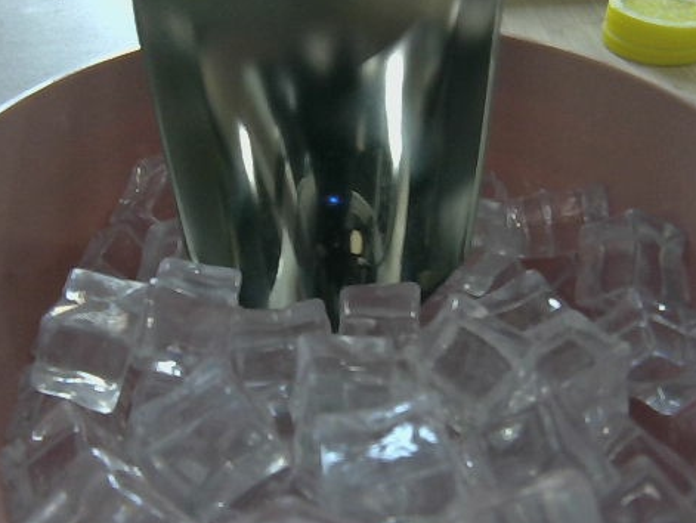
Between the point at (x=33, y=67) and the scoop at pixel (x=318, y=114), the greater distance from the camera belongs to the point at (x=33, y=67).
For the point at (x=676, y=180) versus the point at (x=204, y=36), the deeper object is the point at (x=676, y=180).
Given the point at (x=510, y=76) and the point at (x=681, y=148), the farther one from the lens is the point at (x=510, y=76).
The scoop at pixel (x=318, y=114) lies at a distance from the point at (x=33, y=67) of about 0.333 metres.
